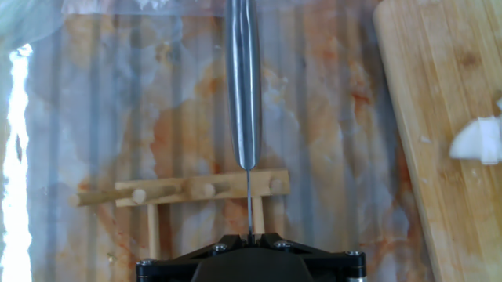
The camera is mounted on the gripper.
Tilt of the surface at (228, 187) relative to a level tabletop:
3 degrees
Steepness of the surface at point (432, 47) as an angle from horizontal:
1 degree
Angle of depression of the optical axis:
83 degrees
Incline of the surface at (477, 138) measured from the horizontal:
22 degrees
